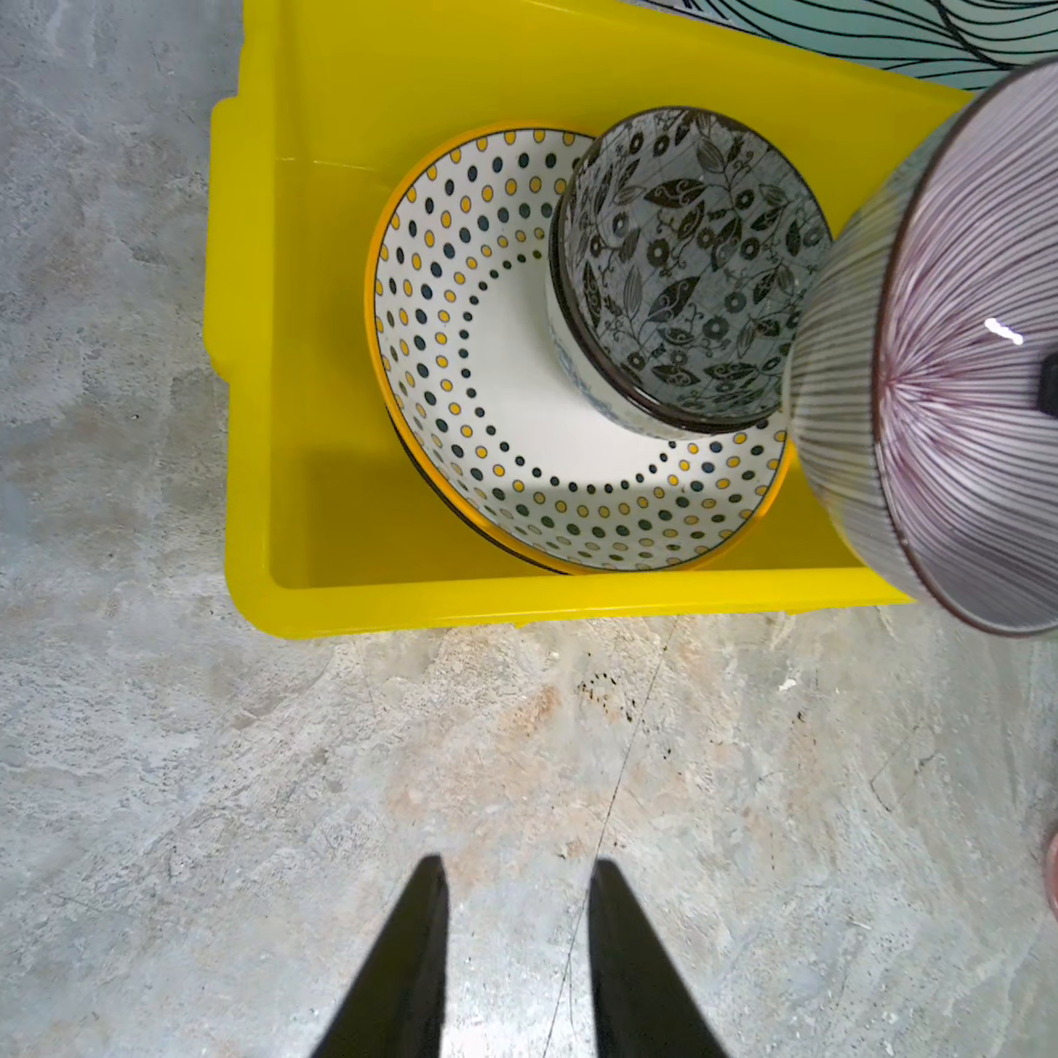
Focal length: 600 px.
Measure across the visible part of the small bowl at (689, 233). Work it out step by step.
Physical span: about 12.1 cm
Opposite edges: (630, 429), (727, 117)
Span in pixels = sqrt((727 - 630)^2 + (429 - 117)^2) = 327 px
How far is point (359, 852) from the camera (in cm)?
25.0
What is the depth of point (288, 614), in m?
0.17
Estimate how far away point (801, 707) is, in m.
0.32
